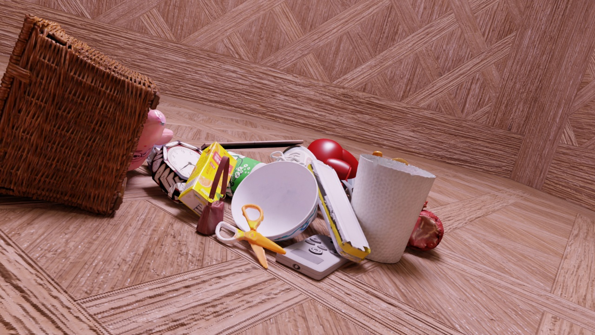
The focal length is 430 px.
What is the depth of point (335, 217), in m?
0.71
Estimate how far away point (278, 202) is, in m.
0.66
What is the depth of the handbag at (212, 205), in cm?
65.0
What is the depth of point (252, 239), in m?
0.61
